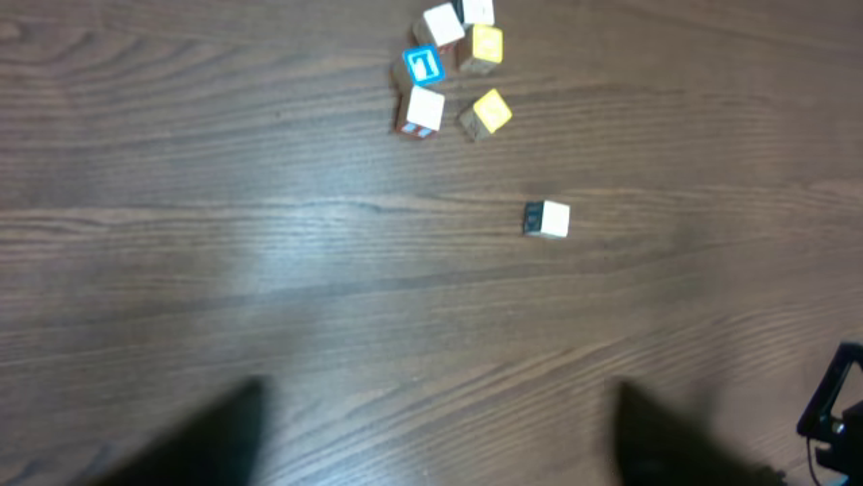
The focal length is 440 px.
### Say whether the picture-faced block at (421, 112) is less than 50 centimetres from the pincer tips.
yes

